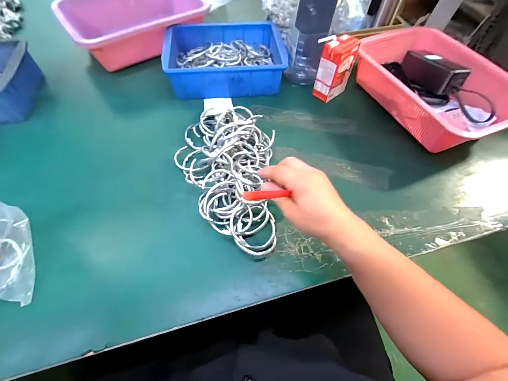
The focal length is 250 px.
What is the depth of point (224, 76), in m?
0.502
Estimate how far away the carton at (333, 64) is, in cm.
49.6
